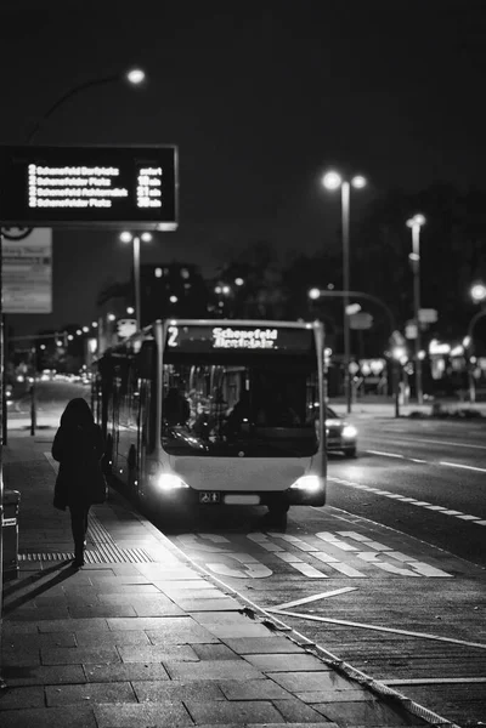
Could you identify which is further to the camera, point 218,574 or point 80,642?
point 218,574

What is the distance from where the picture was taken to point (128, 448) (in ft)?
60.3

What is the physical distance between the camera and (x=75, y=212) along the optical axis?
14555mm

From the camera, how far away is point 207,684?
6223 mm

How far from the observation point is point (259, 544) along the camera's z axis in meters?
13.5

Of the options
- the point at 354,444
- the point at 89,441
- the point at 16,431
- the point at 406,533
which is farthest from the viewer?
the point at 16,431

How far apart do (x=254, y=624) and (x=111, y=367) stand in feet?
47.5

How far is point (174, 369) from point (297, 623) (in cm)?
693

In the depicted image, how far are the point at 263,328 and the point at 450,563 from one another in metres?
4.67

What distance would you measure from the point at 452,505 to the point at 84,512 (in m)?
8.12

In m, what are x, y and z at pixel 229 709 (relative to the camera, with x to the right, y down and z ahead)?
(-0.07, 1.73, 5.76)

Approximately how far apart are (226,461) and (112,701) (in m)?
8.74

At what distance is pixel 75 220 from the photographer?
1459 centimetres

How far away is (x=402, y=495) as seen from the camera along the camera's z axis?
62.8 ft

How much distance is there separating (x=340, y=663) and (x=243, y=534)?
295 inches

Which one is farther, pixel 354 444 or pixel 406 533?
pixel 354 444

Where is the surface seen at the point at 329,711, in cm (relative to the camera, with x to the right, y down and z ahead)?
(44, 177, 585)

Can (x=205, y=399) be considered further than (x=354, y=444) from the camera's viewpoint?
No

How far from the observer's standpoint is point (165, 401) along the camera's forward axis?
15.1 m

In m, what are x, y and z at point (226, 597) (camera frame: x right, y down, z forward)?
(-0.13, 1.87, 9.16)

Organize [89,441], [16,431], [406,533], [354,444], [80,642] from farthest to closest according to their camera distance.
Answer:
[16,431] → [354,444] → [406,533] → [89,441] → [80,642]

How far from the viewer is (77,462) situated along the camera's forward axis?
11047 mm

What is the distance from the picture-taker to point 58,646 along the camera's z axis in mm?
7242
